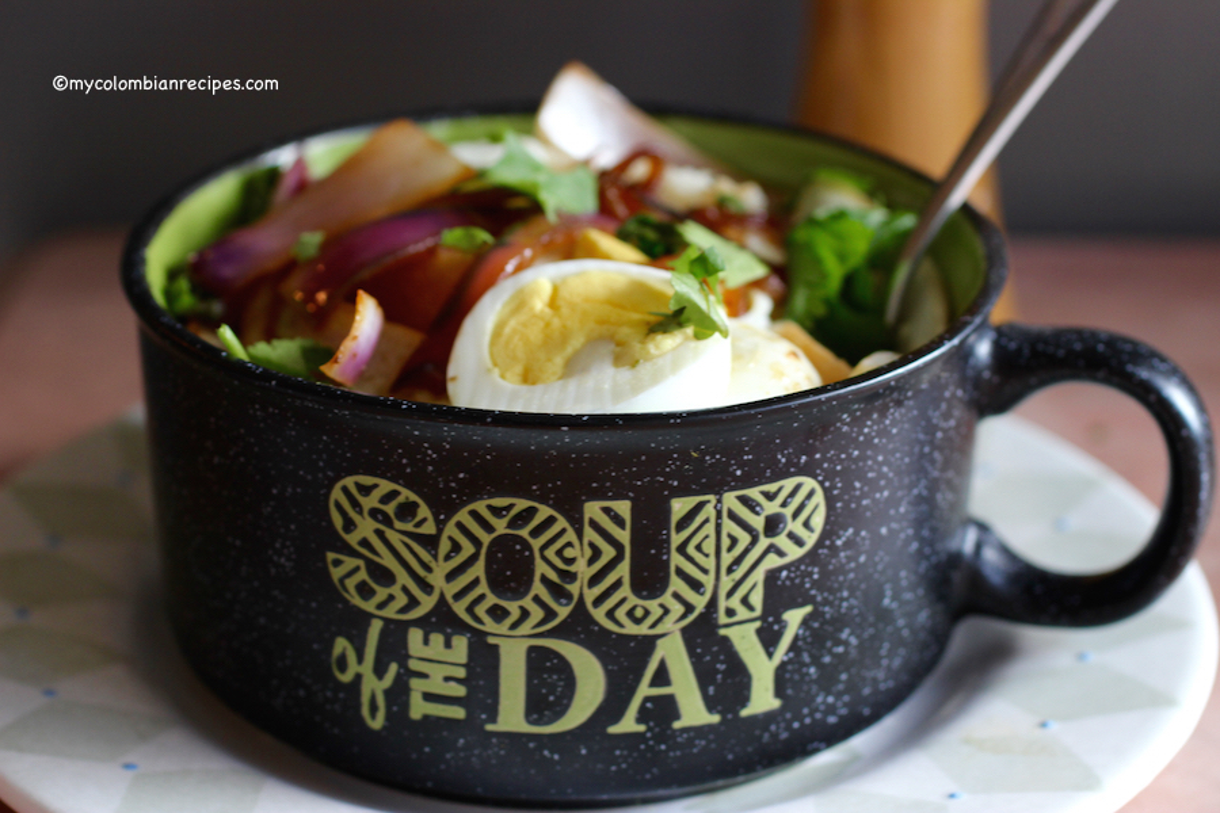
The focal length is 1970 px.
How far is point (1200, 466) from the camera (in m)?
0.301
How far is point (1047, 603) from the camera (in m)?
0.316
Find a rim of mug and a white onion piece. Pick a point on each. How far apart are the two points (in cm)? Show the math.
Rim of mug: at (534, 422), depth: about 26.0 cm
White onion piece: at (605, 123), depth: about 36.5 cm
Offset across the image: about 5.5 cm
Depth offset = 36.5 - 26.0 = 10.5 cm
Straight-line distance = sqrt(offset across the image^2 + depth offset^2) = sqrt(5.5^2 + 10.5^2) = 11.9 cm
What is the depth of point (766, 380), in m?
0.282
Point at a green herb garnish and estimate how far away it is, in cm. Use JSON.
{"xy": [845, 275], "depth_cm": 33.3}
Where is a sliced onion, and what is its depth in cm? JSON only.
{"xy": [336, 203], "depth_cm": 32.8}
